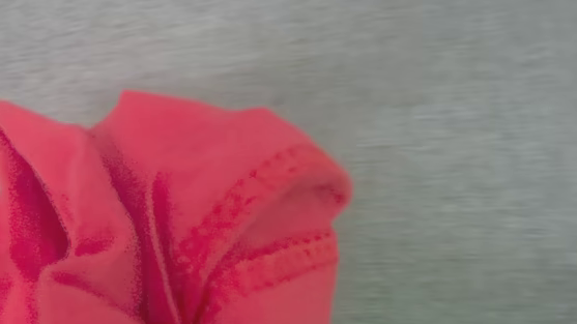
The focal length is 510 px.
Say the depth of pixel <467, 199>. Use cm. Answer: Judging by eye, pixel <467, 199> is 17.2 cm from the camera.
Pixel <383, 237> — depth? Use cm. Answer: Judging by eye, pixel <383, 237> is 17.0 cm from the camera.
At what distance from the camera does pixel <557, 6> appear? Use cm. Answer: From the lens, pixel <557, 6> is about 18.8 cm away.
